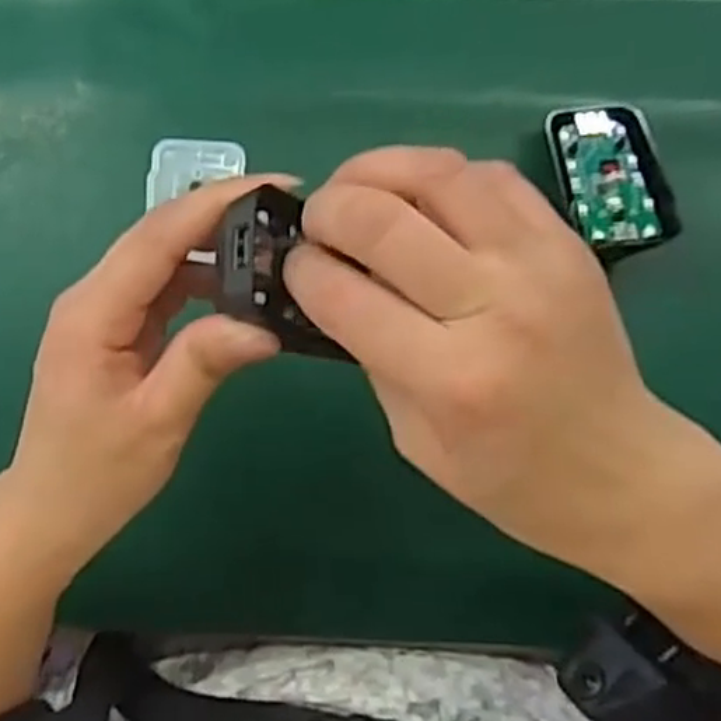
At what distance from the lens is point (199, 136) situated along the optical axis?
436 millimetres

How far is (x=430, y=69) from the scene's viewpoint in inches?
17.96

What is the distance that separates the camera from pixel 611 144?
0.430 metres

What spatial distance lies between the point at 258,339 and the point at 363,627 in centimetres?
24.1

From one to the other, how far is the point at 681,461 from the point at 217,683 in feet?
0.780

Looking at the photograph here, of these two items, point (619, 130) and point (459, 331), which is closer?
point (459, 331)

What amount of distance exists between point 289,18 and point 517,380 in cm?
27.0

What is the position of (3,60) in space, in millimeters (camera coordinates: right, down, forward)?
(-171, -144, 414)

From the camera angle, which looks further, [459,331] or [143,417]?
[143,417]

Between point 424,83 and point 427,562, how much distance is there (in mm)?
231

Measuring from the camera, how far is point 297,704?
0.405 metres

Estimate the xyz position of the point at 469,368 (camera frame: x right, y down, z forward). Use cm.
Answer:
(2.6, 0.1, 24.2)

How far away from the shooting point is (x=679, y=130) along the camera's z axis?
458mm

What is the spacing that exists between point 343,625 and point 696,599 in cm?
21.5

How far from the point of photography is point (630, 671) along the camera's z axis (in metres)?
0.323

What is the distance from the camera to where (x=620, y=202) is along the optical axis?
42.1 centimetres

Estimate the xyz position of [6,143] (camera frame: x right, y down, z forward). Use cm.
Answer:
(-16.8, -10.3, 41.3)

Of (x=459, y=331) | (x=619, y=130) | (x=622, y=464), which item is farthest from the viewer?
(x=619, y=130)

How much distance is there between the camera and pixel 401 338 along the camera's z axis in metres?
0.243

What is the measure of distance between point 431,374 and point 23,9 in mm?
298

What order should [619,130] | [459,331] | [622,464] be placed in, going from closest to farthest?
[459,331] < [622,464] < [619,130]

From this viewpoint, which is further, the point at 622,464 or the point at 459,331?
the point at 622,464

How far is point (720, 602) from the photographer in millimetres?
288
